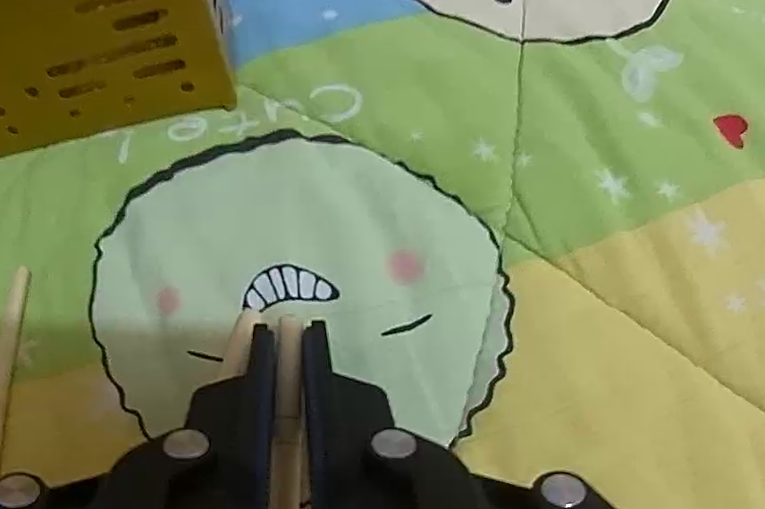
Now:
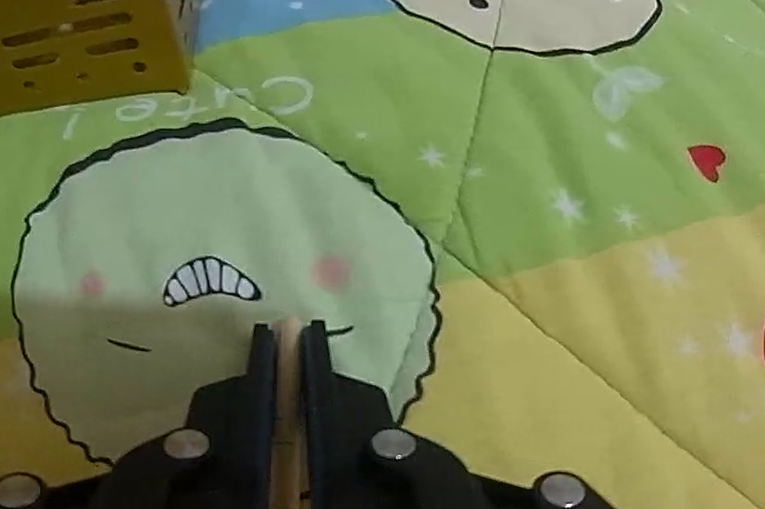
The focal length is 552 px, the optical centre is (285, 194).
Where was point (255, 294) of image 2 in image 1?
[333, 294]
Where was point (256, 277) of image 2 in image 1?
[332, 278]
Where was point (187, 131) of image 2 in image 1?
[244, 145]
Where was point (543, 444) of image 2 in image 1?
[617, 406]
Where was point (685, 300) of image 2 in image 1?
[727, 260]
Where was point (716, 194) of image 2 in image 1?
[743, 159]
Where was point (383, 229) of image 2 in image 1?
[447, 221]
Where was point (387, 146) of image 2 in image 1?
[439, 143]
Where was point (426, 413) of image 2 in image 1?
[511, 389]
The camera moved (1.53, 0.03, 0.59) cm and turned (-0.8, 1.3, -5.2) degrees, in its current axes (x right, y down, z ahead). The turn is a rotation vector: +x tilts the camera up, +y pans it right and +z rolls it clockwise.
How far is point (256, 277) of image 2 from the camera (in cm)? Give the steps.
Match in image 1: (332, 278)
Lens distortion: small
Without the rotation = (332, 278) rotated by (0.8, -1.3, 5.2) degrees = (312, 273)
Shift in x = 312 − 256 = 56 px
Pixels from centre = 312 − 285 = 27 px
Depth = (focal length × move right − pixels from centre × move ahead) ÷ shift = (552 × 1.53 − 27 × 0.59) ÷ 56 = (844.56 − 15.93) ÷ 56 = 828.63 ÷ 56 = 14.8 cm
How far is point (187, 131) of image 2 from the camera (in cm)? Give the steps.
Match in image 1: (244, 145)
Lens distortion: small
Without the rotation = (244, 145) rotated by (0.8, -1.3, 5.2) degrees = (236, 133)
Shift in x = 236 − 187 = 49 px
Pixels from centre = 236 − 285 = -49 px
Depth = (focal length × move right − pixels from centre × move ahead) ÷ shift = (552 × 1.53 − (-49) × 0.59) ÷ 49 = (844.56 − (-28.91)) ÷ 49 = 873.47 ÷ 49 = 17.8 cm
